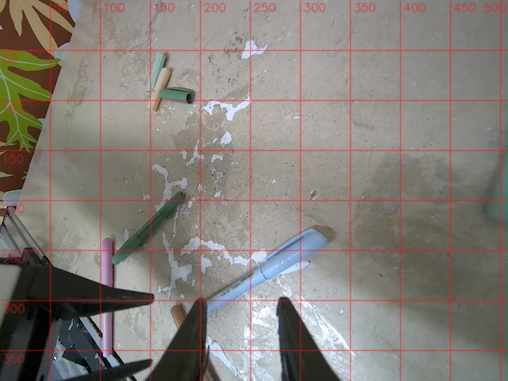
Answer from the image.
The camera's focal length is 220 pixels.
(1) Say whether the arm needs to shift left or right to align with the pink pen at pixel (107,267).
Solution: left
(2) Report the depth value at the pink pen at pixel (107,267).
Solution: 0.295 m
